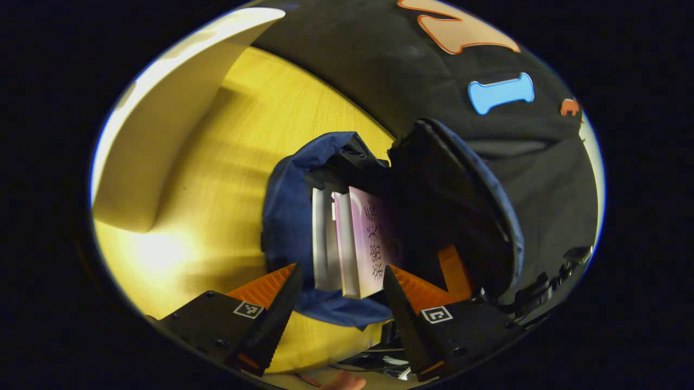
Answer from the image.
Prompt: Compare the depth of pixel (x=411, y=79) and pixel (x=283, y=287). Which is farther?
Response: pixel (x=411, y=79)

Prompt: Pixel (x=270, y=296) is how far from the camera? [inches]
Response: 3.2

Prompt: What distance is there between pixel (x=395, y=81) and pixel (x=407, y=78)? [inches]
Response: 1.2

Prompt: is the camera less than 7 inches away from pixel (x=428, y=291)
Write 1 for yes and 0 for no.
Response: 1

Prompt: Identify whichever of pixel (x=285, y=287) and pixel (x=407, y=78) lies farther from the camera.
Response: pixel (x=407, y=78)

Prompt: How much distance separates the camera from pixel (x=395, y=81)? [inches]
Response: 11.8

